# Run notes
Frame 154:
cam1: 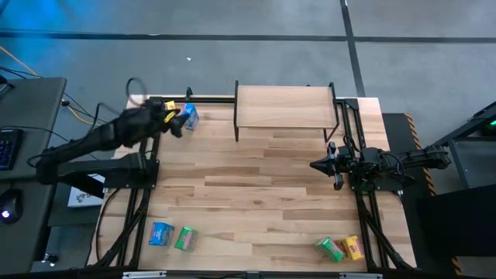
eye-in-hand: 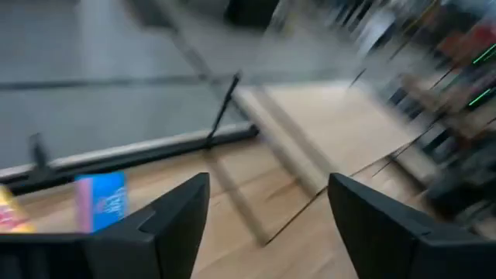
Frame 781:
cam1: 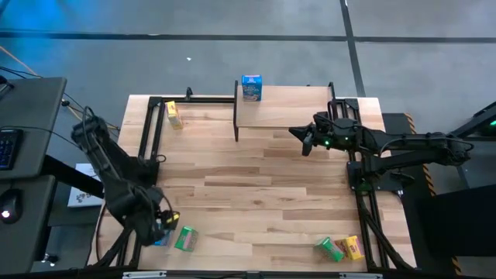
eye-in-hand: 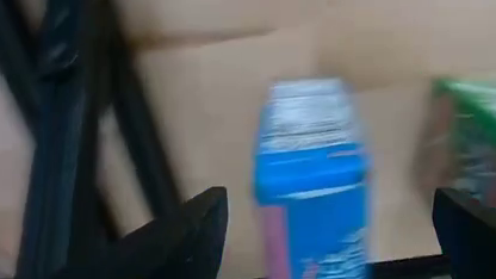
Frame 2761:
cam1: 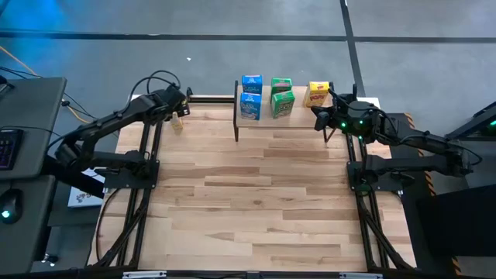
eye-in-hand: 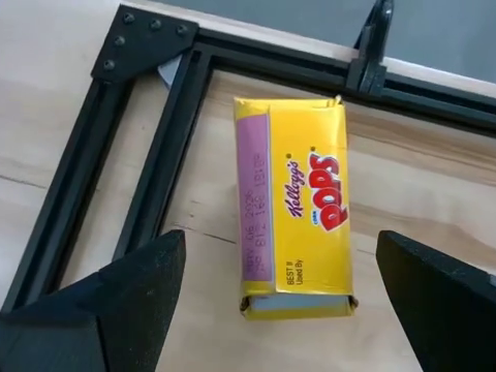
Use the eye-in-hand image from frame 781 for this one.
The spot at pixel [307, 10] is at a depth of 8.8 inches.
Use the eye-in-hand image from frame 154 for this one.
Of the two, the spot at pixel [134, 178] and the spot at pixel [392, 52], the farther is the spot at pixel [392, 52].
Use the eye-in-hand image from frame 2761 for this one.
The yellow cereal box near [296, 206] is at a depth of 4.2 inches.
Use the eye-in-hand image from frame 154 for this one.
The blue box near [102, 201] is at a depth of 8.9 inches.
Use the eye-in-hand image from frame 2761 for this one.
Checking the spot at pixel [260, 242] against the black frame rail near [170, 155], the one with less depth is the spot at pixel [260, 242].
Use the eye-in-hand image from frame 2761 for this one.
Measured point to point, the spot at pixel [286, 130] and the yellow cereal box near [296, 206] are 1.0 inches apart.
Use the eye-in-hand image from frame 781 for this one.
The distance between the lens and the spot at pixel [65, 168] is 6.8 inches.
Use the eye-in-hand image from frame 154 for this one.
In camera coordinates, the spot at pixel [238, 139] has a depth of 21.0 inches.
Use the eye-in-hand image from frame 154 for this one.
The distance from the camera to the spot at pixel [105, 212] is 8.8 inches.
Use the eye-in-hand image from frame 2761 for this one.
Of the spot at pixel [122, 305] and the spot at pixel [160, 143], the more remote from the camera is the spot at pixel [160, 143].
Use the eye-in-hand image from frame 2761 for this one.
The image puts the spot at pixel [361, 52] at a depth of 9.4 inches.
